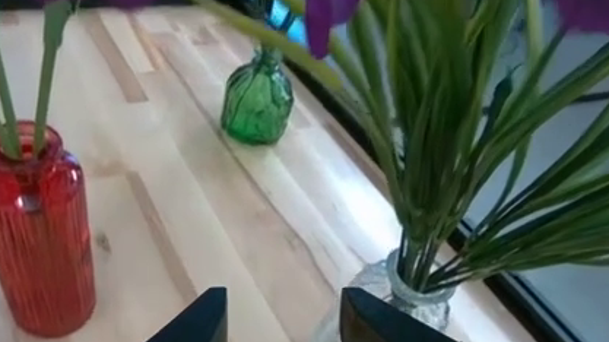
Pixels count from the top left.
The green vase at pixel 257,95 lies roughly 35 centimetres from the fingertips.
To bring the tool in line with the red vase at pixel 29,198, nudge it left.
